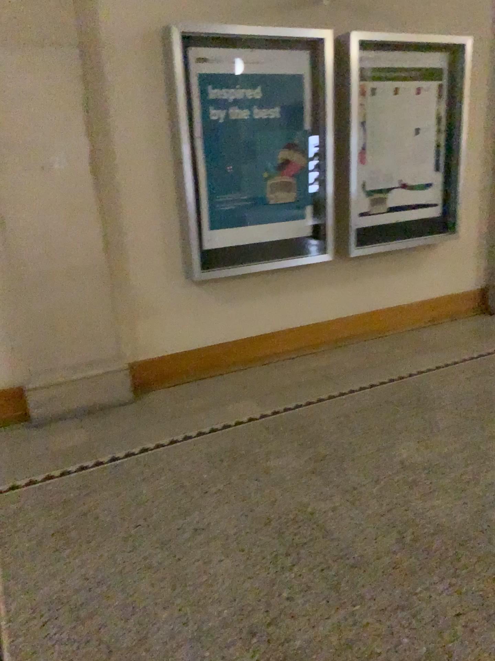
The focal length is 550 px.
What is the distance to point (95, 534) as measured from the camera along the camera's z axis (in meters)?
2.27

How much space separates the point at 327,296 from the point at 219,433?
1621mm

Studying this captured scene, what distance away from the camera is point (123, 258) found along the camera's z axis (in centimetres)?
341

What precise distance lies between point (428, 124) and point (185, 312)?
2.33 m

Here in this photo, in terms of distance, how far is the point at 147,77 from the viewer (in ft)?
10.6

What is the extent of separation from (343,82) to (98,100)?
1706 mm

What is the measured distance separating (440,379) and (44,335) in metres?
2.52

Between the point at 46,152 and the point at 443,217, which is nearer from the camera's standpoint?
the point at 46,152

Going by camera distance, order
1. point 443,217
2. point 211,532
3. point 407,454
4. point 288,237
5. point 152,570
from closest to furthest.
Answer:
point 152,570 → point 211,532 → point 407,454 → point 288,237 → point 443,217

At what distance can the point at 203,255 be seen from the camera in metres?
3.60

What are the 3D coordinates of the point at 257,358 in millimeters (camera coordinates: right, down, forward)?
(84, 262, 4012)

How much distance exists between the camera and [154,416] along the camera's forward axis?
3307mm

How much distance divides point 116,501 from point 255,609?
35.7 inches

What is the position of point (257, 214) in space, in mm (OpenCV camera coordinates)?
(77, -738, 3701)

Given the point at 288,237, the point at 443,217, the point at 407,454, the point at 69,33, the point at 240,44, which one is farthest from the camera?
the point at 443,217

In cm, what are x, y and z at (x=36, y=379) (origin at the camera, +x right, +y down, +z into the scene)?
(-125, 33, 323)

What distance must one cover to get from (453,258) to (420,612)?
3395mm

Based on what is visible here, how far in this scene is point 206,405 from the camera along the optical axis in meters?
3.41

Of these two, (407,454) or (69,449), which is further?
(69,449)

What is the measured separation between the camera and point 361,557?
206 cm

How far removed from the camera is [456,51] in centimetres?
410

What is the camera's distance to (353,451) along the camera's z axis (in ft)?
9.12

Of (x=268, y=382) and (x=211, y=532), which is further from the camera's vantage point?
(x=268, y=382)
